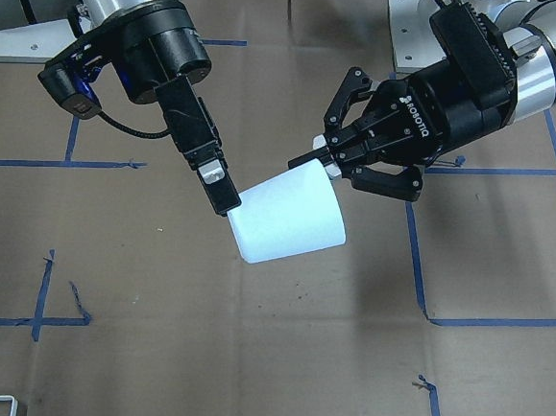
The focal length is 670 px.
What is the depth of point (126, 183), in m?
0.948
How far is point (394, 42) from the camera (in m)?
1.102
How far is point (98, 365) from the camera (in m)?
0.819
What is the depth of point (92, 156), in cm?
96.9
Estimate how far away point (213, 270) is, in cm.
88.5
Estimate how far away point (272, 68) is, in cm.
107.3
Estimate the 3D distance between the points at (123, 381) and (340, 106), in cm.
44.5
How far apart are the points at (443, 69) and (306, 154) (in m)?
0.133
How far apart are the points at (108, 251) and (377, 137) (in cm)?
47.9
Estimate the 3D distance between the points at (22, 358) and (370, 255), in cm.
46.0
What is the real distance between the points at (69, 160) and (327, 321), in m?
0.436
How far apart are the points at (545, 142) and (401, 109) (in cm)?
54.5
